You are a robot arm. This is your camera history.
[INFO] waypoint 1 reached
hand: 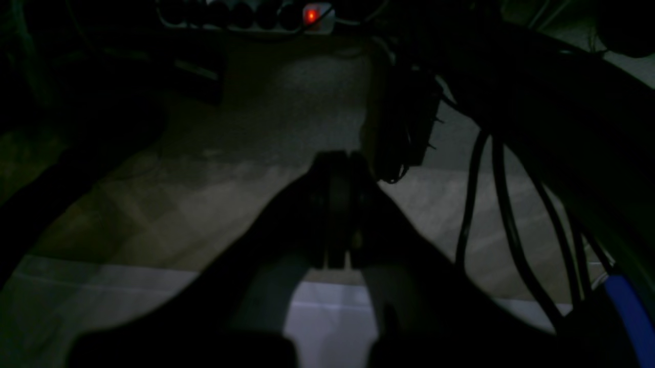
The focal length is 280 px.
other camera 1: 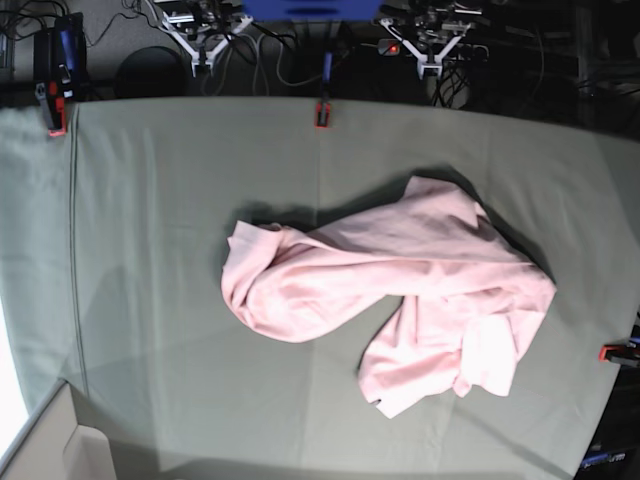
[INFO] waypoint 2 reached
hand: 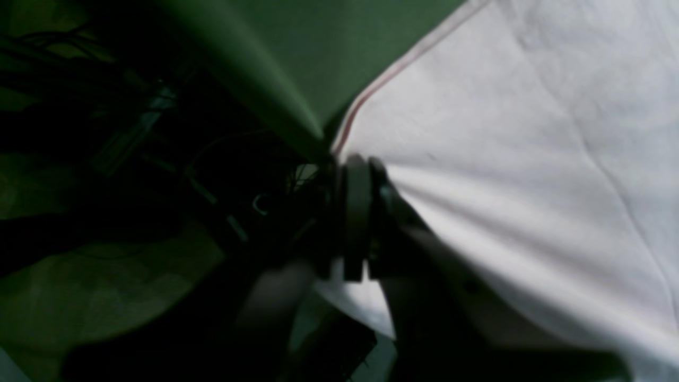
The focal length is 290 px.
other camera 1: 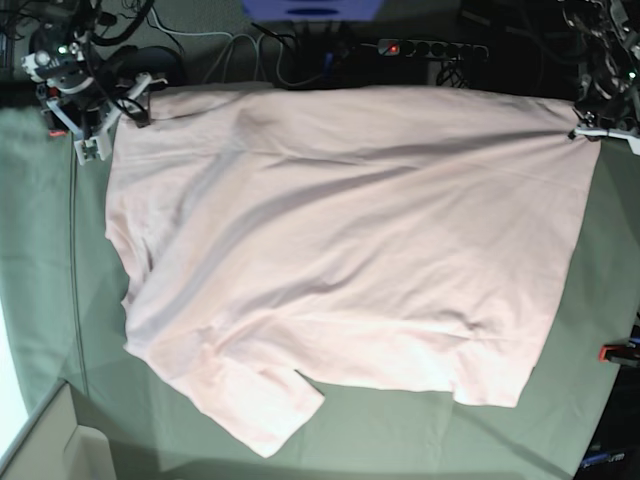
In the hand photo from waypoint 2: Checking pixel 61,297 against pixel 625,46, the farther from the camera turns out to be pixel 61,297.
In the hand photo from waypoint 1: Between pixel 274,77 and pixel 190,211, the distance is 56.1 cm.
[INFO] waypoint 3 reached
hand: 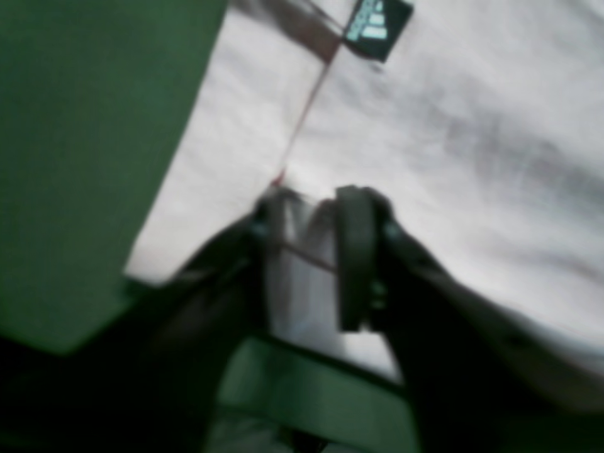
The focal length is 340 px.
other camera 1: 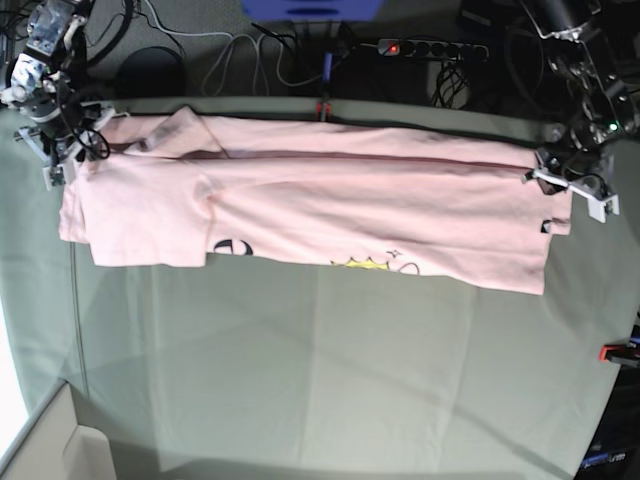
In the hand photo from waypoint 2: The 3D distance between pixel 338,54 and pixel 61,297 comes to 114.3 cm.
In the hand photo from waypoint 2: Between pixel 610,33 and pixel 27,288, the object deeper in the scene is pixel 27,288.
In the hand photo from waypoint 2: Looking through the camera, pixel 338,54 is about 11.2 cm away.
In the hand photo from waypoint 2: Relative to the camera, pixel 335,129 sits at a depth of 11.6 cm.
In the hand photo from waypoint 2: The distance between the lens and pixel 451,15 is 11.6 cm.
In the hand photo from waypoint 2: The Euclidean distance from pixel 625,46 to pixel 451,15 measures 8.4 cm.
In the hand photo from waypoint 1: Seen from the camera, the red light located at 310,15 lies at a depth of 46.1 cm.
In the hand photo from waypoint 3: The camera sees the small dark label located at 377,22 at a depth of 12.5 cm.
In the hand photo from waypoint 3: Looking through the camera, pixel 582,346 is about 14.4 cm away.
